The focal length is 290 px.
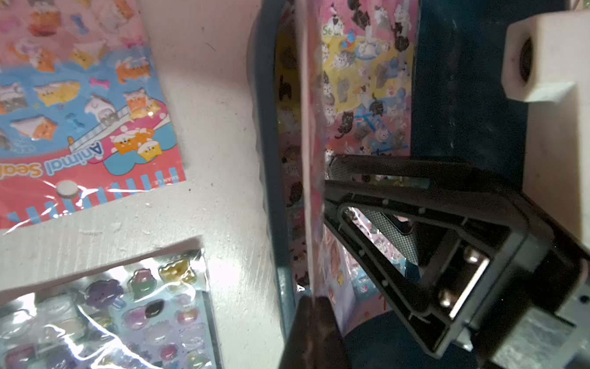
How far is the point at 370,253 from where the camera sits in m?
0.136

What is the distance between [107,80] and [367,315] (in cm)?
21.3

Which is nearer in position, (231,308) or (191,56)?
(191,56)

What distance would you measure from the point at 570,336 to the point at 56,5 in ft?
0.735

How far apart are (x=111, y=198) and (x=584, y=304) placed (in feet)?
0.633

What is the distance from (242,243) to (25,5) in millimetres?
137

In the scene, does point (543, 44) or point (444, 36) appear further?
point (444, 36)

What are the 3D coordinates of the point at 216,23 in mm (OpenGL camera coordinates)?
(-37, 71, -133)

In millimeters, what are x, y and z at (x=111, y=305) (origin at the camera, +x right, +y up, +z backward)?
(-92, -56, -160)

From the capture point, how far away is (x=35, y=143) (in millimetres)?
125

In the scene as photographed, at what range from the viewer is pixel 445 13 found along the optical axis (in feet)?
0.568

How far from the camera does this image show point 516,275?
113 mm

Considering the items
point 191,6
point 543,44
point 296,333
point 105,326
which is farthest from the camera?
point 105,326

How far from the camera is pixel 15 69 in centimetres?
11.4

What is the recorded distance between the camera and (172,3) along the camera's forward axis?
124 millimetres

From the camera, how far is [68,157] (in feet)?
0.428

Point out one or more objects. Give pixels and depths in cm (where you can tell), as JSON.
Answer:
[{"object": "storage box", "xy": [479, 5]}, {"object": "desk", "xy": [216, 5], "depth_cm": 13.0}, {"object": "cat sticker sheet", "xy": [370, 64], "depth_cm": 16.8}]

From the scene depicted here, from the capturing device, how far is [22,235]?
13.5 centimetres
